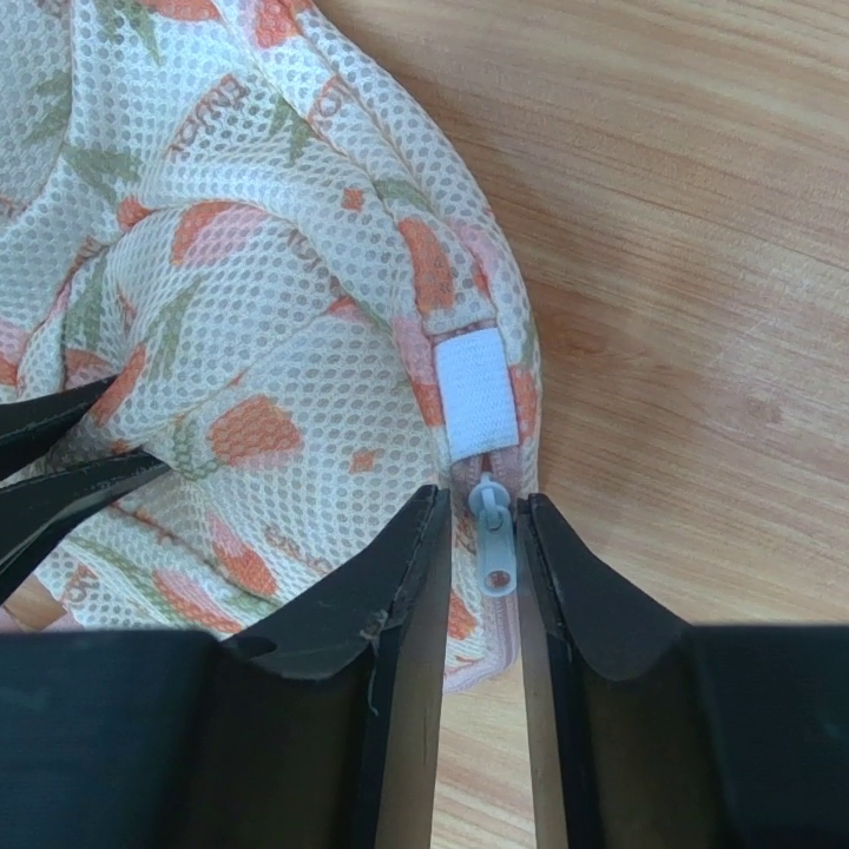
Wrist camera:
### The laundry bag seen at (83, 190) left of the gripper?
yes

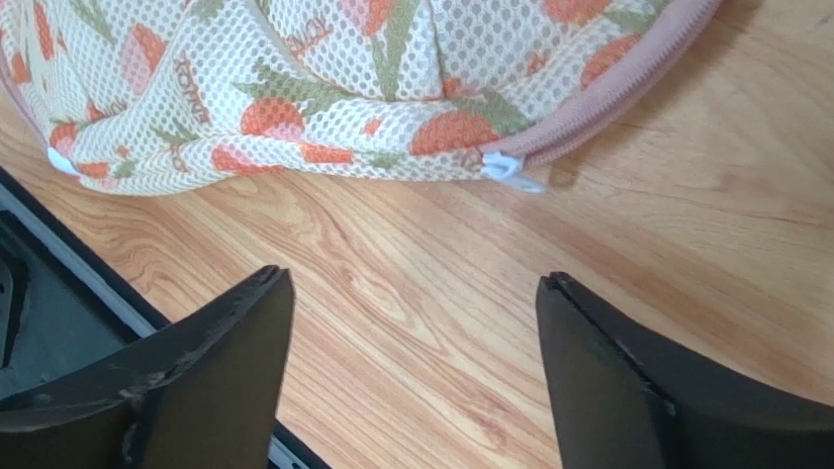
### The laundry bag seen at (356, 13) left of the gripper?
yes

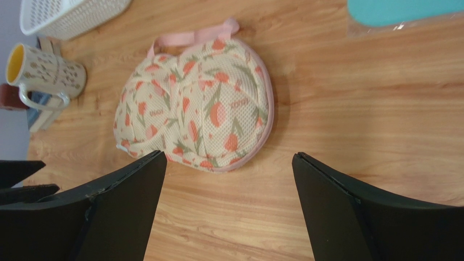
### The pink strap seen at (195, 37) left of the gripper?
yes

